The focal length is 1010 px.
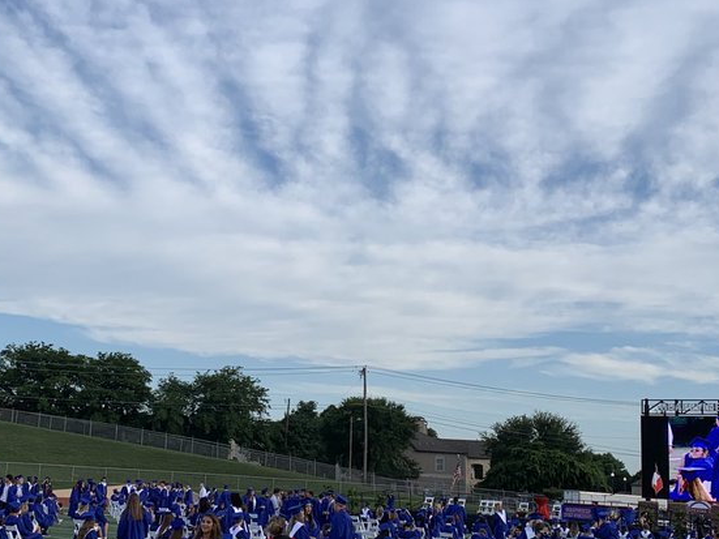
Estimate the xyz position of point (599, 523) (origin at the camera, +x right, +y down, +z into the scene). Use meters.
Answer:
(5.80, 6.26, 25.55)

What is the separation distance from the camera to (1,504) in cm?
2087

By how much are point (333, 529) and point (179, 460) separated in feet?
162

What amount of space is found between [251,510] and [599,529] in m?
8.49

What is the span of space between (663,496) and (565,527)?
40.1 ft

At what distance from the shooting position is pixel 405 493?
182ft

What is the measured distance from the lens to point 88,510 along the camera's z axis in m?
23.0

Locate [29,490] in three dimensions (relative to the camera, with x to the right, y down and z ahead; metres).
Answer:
(-8.80, 5.90, 26.04)

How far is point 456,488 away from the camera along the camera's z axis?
71978 millimetres

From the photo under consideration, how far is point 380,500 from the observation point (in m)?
45.3

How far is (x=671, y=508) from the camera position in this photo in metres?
39.6

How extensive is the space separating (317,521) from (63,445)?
37.7 metres

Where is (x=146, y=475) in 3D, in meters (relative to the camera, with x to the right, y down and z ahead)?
(-11.46, 11.11, 53.15)

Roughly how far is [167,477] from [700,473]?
88.7 ft

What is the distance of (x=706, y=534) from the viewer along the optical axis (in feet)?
112

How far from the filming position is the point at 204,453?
63851mm

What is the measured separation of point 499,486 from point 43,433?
33.6 metres

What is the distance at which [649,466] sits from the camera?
39874mm

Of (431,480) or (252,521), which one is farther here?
(431,480)
